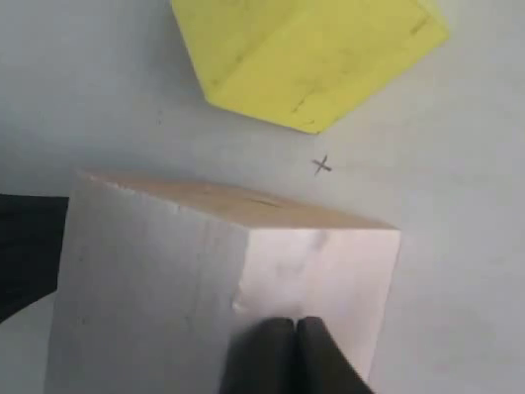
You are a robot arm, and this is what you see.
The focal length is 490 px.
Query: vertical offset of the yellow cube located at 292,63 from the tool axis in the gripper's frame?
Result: Shift 6.6cm up.
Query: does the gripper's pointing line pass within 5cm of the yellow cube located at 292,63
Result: No.
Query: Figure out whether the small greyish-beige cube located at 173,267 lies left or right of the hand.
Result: Should be left.
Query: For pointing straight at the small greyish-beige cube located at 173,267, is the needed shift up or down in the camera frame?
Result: Up in the wrist-cam view.
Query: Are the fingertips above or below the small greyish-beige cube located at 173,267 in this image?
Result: The fingertips appear below the small greyish-beige cube located at 173,267 in the image.
